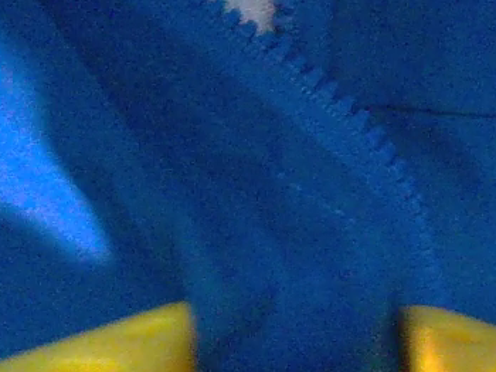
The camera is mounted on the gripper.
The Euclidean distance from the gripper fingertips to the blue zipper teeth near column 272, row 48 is 1.9 in.
